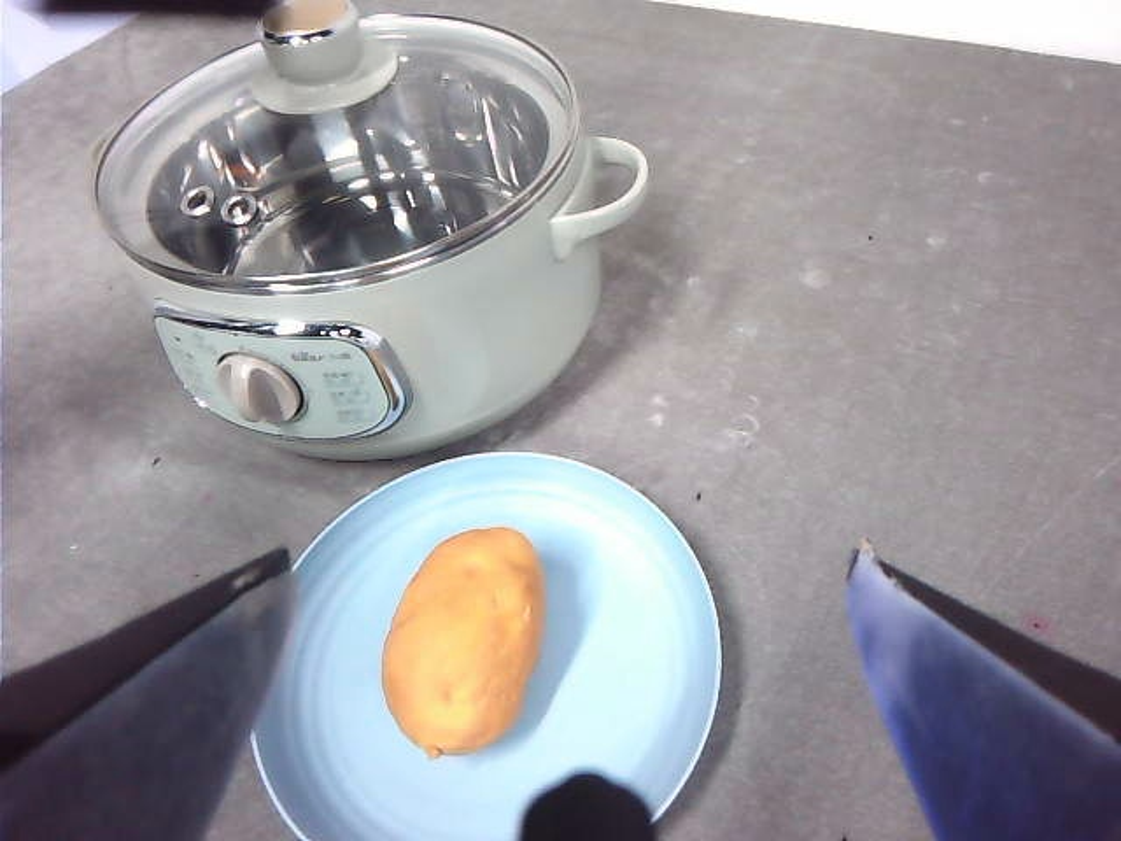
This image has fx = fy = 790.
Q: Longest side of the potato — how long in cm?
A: 9.4 centimetres
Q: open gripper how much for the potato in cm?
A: 6.0 centimetres
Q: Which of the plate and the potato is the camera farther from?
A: The plate
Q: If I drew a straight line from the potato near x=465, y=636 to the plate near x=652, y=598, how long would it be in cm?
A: 10.0 centimetres
